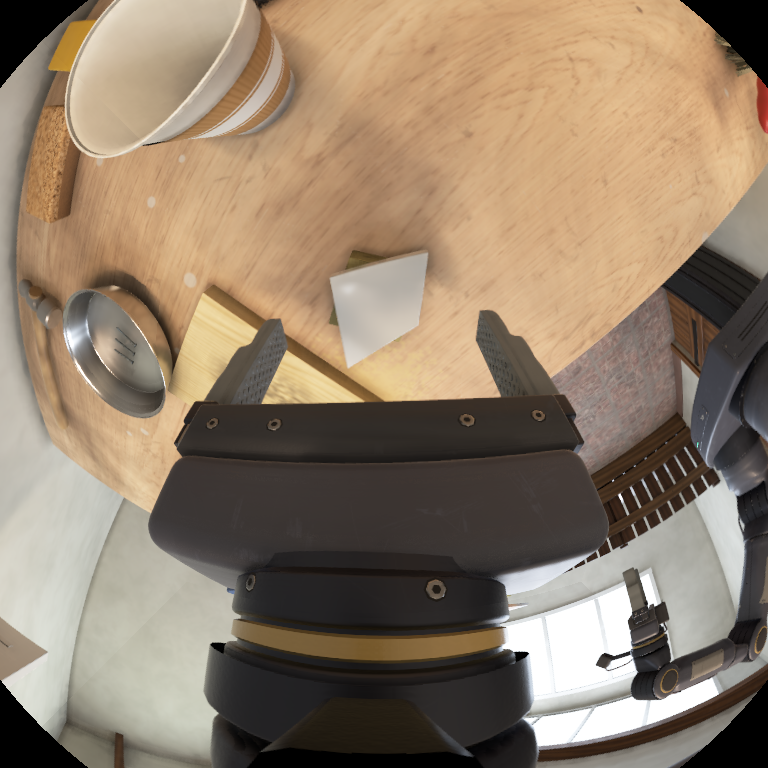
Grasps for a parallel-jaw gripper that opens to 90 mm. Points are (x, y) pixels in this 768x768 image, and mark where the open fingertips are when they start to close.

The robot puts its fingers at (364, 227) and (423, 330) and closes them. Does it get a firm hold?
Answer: Yes

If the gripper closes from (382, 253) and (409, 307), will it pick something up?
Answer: No

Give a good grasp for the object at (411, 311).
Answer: [[326, 306], [434, 296]]

